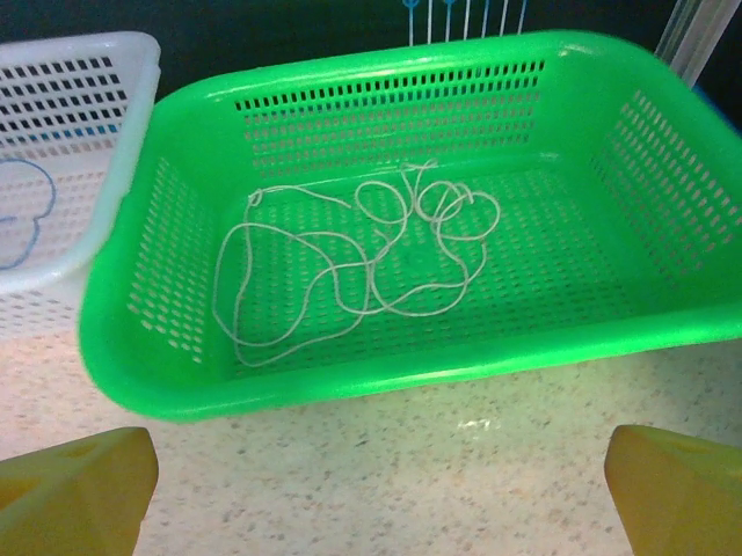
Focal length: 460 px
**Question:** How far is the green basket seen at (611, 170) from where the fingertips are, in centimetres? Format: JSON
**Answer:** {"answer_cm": 34.6}

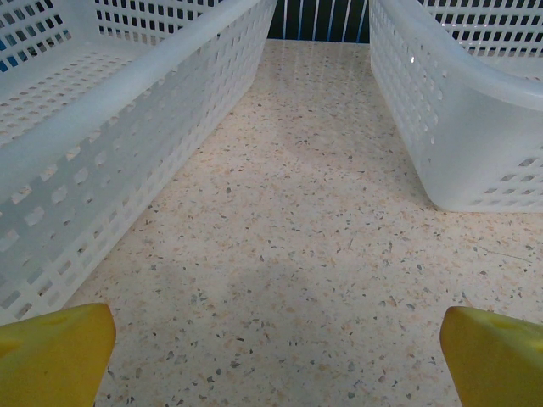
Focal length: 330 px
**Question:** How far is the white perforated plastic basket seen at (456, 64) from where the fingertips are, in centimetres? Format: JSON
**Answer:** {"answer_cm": 11.7}

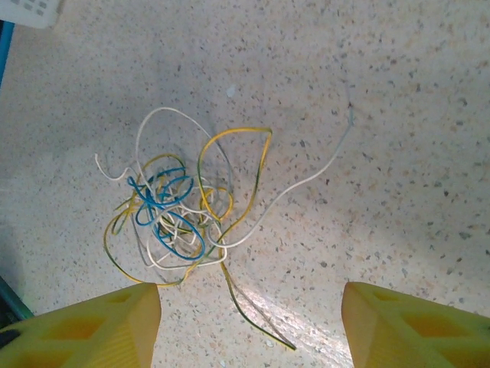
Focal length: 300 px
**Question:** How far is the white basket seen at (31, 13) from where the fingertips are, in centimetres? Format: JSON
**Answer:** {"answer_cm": 44.3}

